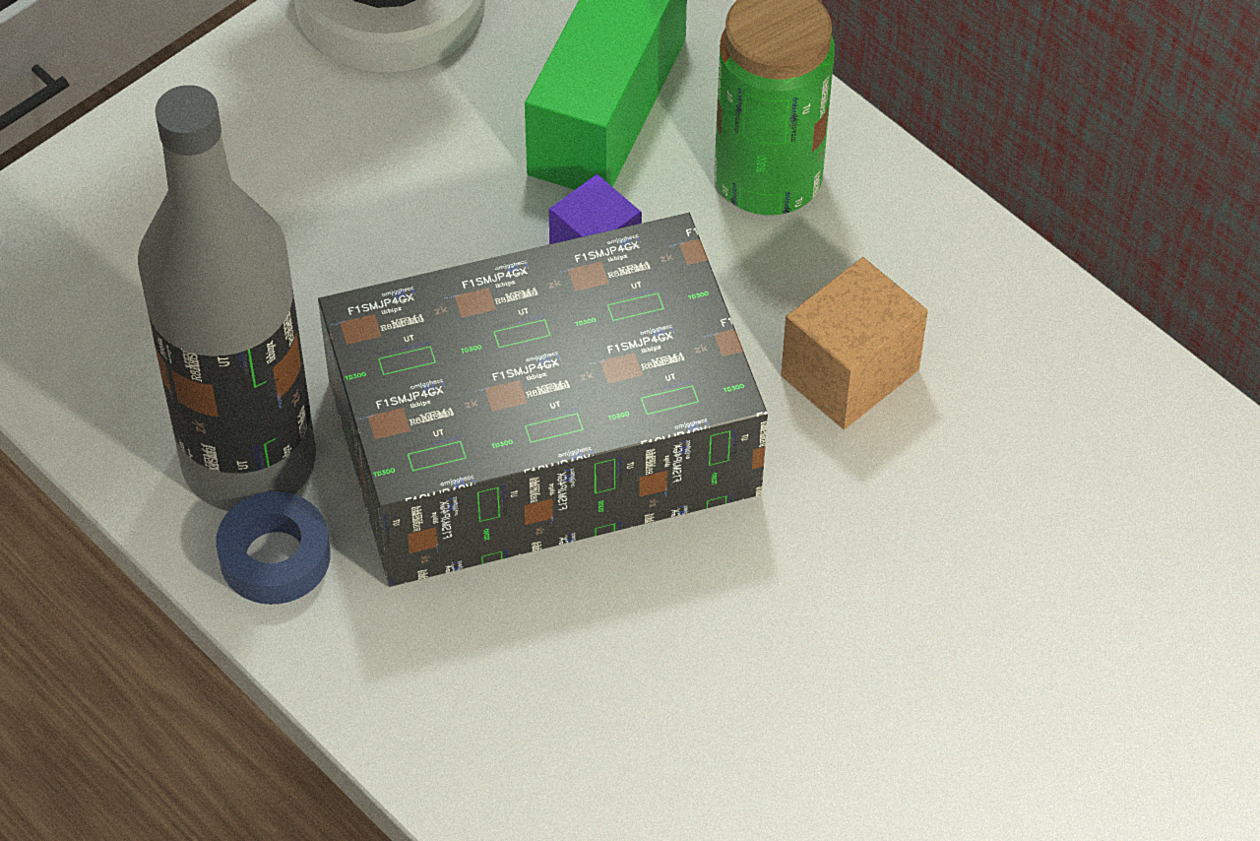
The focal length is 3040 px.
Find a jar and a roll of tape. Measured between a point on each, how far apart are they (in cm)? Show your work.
Jar: at (773, 103), depth ≈ 171.2 cm
Roll of tape: at (282, 574), depth ≈ 164.0 cm
Gap across the image ≈ 37.5 cm
Depth gap = 171.2 − 164.0 = 7.2 cm
Total distance = √(gap across the image² + depth gap²) = √(37.5² + 7.2²) = 38.2 cm
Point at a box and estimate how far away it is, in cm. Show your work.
Pixel: (542, 398)
Edges: (347, 444), (742, 346)
Span in the image = √((742 − 347)² + (444 − 346)²) = 407 px
Physical span ≈ 22.1 cm
Depth = focal length × physical span ÷ span in the image = 3040 × 22.1 ÷ 407 = 165.1 cm
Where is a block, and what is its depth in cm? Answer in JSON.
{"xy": [599, 88], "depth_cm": 177.0}
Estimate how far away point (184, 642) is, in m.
2.613
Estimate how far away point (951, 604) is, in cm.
165.4
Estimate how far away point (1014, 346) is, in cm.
175.1
